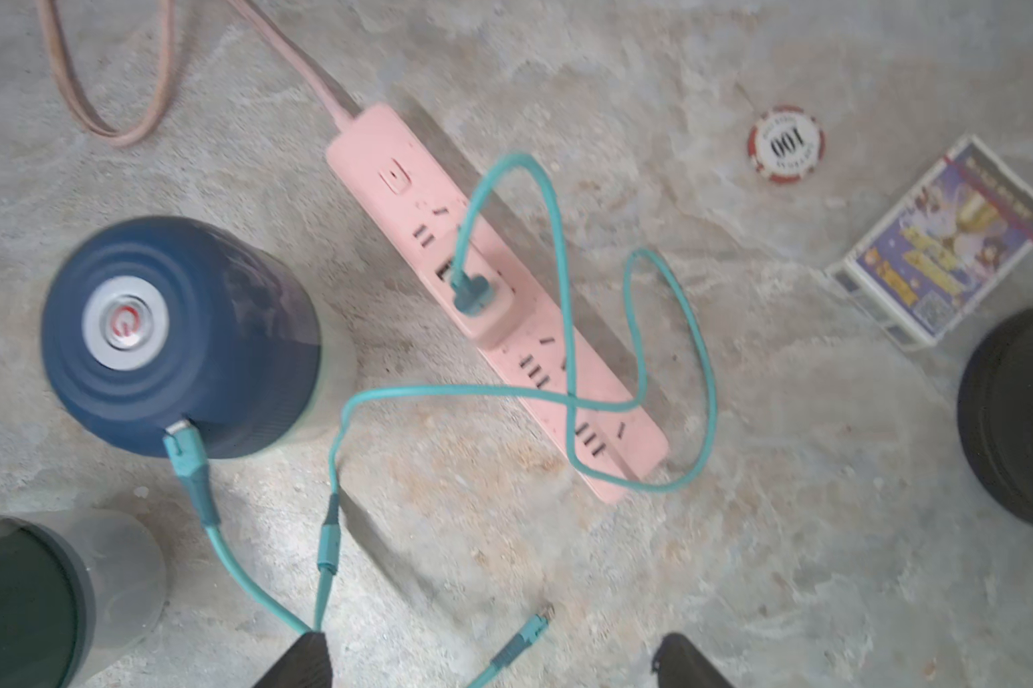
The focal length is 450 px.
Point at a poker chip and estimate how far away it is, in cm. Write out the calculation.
Pixel: (787, 137)
Opposite edges: (763, 175), (807, 115)
Apparent size = √((807 − 763)² + (175 − 115)²) = 74 px
Physical size ≈ 4.1 cm
Distance = focal length × physical size ÷ apparent size = 450 × 4.1 ÷ 74 = 24.9 cm
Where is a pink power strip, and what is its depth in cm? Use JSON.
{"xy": [386, 168], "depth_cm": 24.0}
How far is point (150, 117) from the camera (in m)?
0.278
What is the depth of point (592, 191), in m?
0.264
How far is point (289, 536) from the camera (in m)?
0.261
